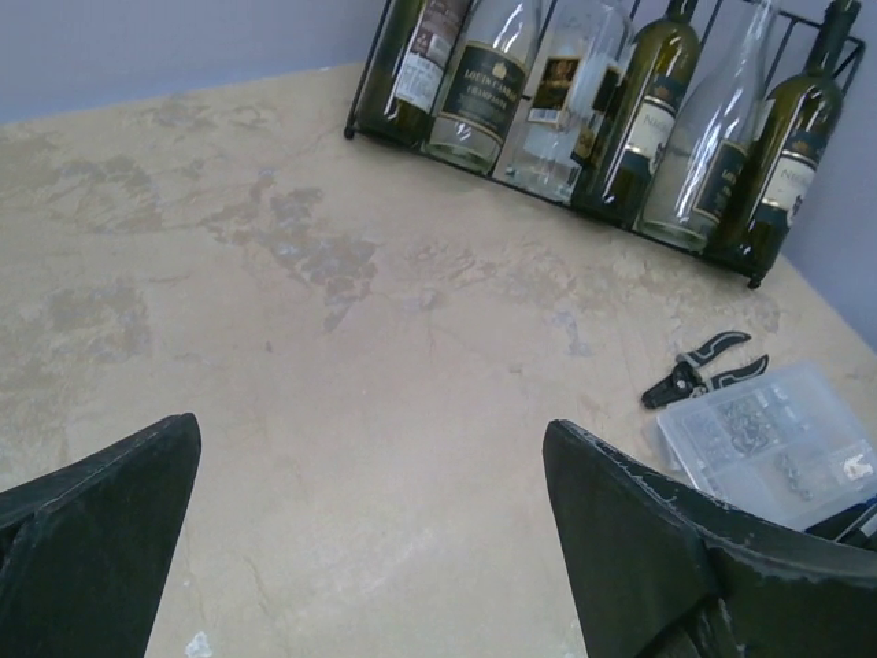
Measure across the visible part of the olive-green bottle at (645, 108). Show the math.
Actual span ≈ 6.5 cm
Edges: (617, 97), (674, 119)
Span in pixels = √((674 - 617)² + (119 - 97)²) = 61 px
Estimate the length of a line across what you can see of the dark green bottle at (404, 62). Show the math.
Actual span ≈ 7.5 cm
Edges: (374, 53), (442, 75)
Span in pixels = √((442 - 374)² + (75 - 53)²) = 71 px
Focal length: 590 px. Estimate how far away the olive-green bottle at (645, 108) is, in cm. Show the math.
Depth = focal length × actual span / span in pixels = 590 × 6.5 / 61 = 62.9 cm
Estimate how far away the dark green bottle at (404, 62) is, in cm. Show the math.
Depth = focal length × actual span / span in pixels = 590 × 7.5 / 71 = 62.3 cm
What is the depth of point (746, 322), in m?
0.664
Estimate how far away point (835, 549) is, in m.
0.072
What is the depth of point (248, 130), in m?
0.642
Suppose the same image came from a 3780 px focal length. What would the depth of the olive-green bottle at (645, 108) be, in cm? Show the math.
Depth = focal length × actual span / span in pixels = 3780 × 6.5 / 61 = 402.8 cm
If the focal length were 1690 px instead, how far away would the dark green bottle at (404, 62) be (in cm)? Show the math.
Depth = focal length × actual span / span in pixels = 1690 × 7.5 / 71 = 178.5 cm
